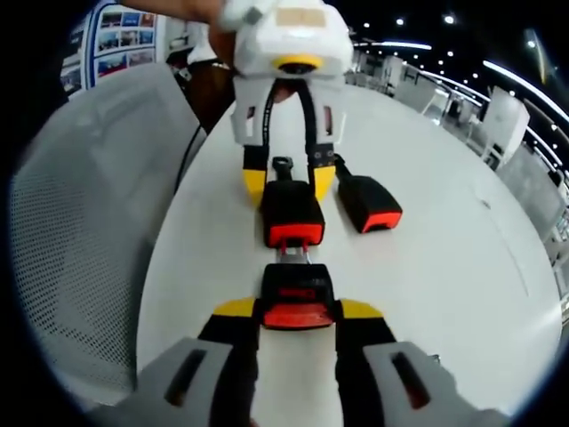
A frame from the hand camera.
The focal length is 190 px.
How far does the camera sit from the spot at pixel column 137, row 155?
The spot at pixel column 137, row 155 sits about 15.5 centimeters away.

What's the depth to the spot at pixel column 164, row 229?
Roughly 16.6 centimeters from the viewpoint.

How far away does the spot at pixel column 394, row 250 sit from the point where this was shot?
Looks like 16.9 centimeters.

What depth does the camera see the spot at pixel column 375, row 218 at?
Looks like 16.4 centimeters.

